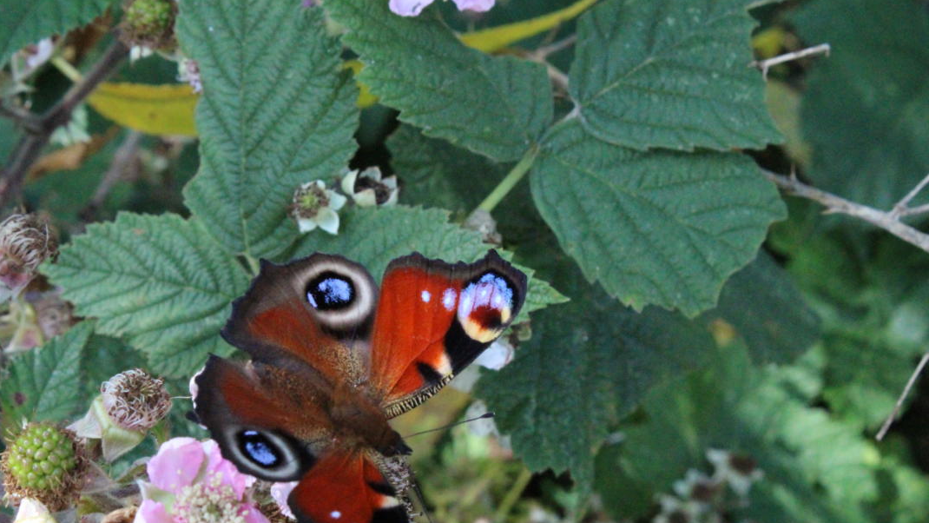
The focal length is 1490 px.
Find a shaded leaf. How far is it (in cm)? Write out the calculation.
Pixel: (652, 217)
Edge pixels: (531, 184), (760, 242)
Apparent span = √((760 - 531)² + (242 - 184)²) = 236 px
Actual span ≈ 4.2 cm
Distance = focal length × actual span / apparent span = 1490 × 4.2 / 236 = 26.5 cm
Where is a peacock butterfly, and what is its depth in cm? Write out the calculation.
Pixel: (347, 387)
Edge pixels: (292, 509), (417, 253)
Apparent span = √((417 - 292)² + (509 - 253)²) = 285 px
Actual span ≈ 4.3 cm
Distance = focal length × actual span / apparent span = 1490 × 4.3 / 285 = 22.5 cm
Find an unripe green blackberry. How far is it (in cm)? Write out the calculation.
Pixel: (43, 464)
Edge pixels: (22, 427), (69, 505)
Apparent span = √((69 - 22)² + (505 - 427)²) = 91 px
Actual span ≈ 1.3 cm
Distance = focal length × actual span / apparent span = 1490 × 1.3 / 91 = 21.3 cm
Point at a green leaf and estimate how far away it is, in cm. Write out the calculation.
Pixel: (409, 237)
Edge pixels: (309, 233), (563, 298)
Apparent span = √((563 - 309)² + (298 - 233)²) = 262 px
Actual span ≈ 4.4 cm
Distance = focal length × actual span / apparent span = 1490 × 4.4 / 262 = 25.0 cm
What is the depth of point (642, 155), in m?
0.27
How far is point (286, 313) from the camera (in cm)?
23.2
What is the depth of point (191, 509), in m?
0.21
